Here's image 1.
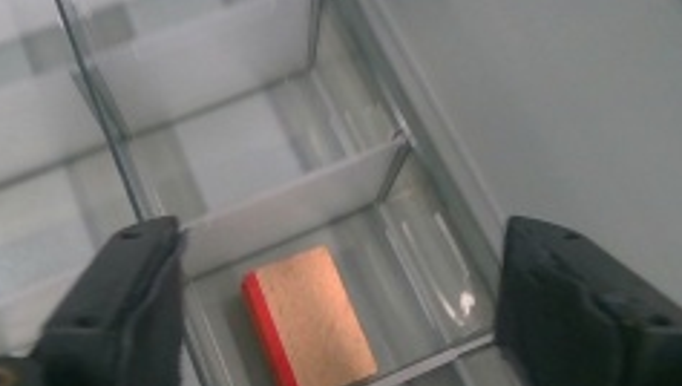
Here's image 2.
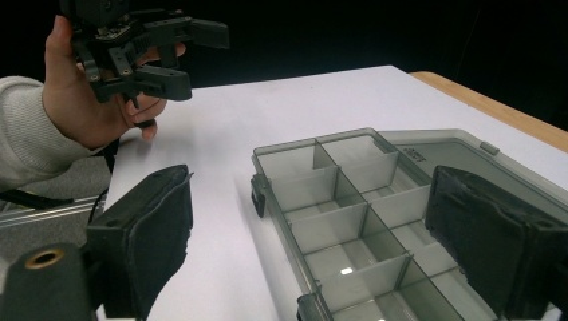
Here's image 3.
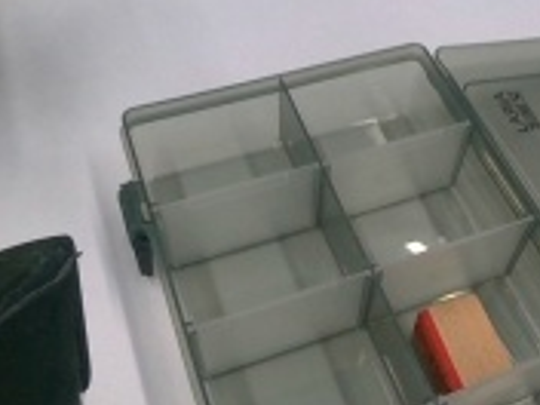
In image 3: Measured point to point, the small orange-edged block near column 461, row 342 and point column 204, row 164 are 13.5 cm apart.
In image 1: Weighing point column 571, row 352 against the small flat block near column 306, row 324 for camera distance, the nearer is point column 571, row 352.
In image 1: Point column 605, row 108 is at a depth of 19.9 cm.
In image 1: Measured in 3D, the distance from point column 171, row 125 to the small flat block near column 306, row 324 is 7.6 cm.
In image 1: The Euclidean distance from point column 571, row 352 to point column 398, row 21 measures 13.3 cm.
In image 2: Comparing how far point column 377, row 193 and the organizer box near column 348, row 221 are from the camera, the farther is point column 377, row 193.
